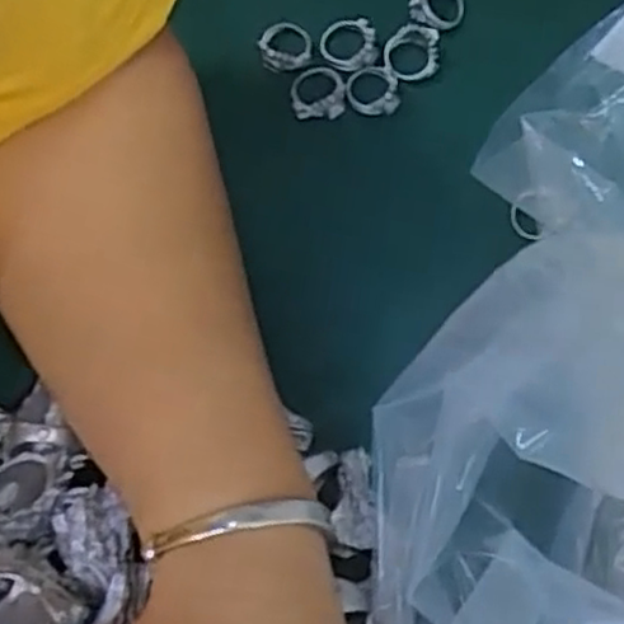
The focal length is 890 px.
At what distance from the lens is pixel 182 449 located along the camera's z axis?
25.4cm

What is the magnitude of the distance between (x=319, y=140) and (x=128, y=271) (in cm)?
12.0

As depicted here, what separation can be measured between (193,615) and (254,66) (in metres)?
0.225

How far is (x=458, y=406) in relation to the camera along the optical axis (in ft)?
0.900

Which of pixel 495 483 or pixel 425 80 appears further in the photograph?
pixel 425 80

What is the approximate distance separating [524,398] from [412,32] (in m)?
0.176

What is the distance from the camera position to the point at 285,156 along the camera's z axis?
356 mm

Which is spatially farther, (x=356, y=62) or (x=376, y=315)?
(x=356, y=62)

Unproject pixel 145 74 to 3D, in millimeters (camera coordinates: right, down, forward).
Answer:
(-54, -79, 298)

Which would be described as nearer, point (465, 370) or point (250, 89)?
point (465, 370)

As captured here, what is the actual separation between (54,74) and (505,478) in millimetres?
176

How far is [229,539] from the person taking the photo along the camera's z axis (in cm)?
23.9

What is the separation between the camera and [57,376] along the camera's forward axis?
0.293 m

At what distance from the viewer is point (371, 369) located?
325 millimetres

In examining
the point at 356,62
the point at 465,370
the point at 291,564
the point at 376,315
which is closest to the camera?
the point at 291,564

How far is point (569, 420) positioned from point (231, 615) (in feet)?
0.354

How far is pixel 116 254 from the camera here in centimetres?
27.2

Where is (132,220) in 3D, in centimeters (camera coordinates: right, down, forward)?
(-5.3, -2.8, 27.7)

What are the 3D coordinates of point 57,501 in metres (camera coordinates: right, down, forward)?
(-0.079, 0.059, 0.302)

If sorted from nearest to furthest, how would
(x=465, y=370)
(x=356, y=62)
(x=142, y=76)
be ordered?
(x=465, y=370) < (x=142, y=76) < (x=356, y=62)

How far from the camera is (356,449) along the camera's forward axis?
0.319 m

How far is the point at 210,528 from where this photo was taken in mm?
242

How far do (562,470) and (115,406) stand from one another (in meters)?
0.132
